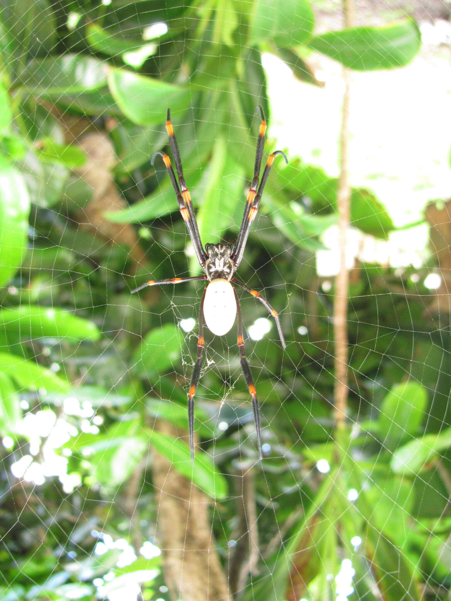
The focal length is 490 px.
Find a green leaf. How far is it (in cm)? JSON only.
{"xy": [371, 45], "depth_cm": 41.2}
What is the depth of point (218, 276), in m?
0.500
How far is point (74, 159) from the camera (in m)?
0.476
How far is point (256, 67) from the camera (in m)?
0.423
